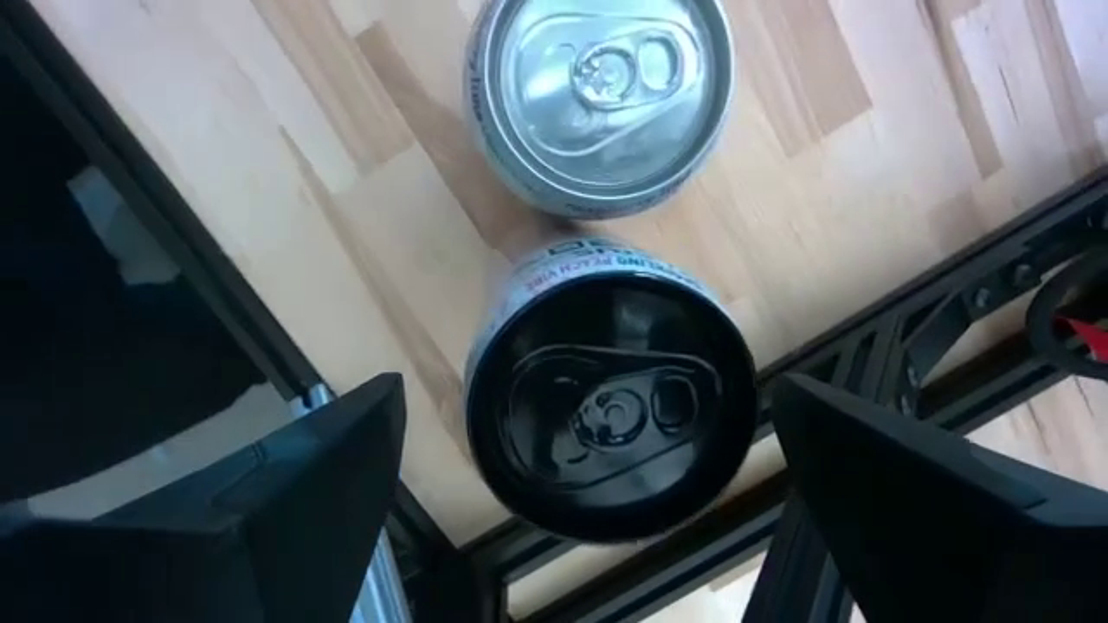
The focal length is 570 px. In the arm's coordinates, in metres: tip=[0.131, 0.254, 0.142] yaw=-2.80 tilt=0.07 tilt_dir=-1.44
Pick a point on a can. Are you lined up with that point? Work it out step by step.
Can: at (598, 77)
Where the gripper would land: (602, 396)
Error right in the picture: about 0.000 m
Error up in the picture: about 0.063 m
Picture right, in the arm's axes = (cos(yaw), sin(yaw)) = (cos(-2.80), sin(-2.80)) = (-0.942, -0.335)
Picture up, in the arm's axes = (-sin(yaw), cos(yaw)) = (0.335, -0.942)
Move = error right * picture right + error up * picture up = 0.000 * (-0.942, -0.335) + 0.063 * (0.335, -0.942) = (0.021, -0.059) m
Goal = tip + move = (0.131, 0.254) + (0.021, -0.059) = (0.152, 0.195) m
Distance to move = sqrt(0.021^2 + (-0.059)^2) = 0.063 m
Lined up (within 0.02 m)? 0.063 >= 0.02, so no
